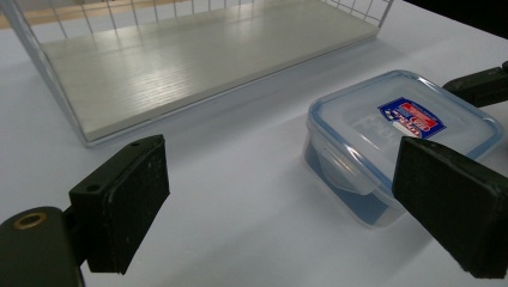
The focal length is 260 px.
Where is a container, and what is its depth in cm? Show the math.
Pixel: (395, 105)
Edge pixels: (324, 183), (448, 92)
Span in the image = sqrt((448 - 324)^2 + (183 - 92)^2) = 154 px
True span: about 11.7 cm
Distance from the camera = focal length * true span / span in the image = 260 * 11.7 / 154 = 19.8 cm
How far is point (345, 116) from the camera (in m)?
0.173
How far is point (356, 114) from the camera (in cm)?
17.6
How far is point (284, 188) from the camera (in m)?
0.196
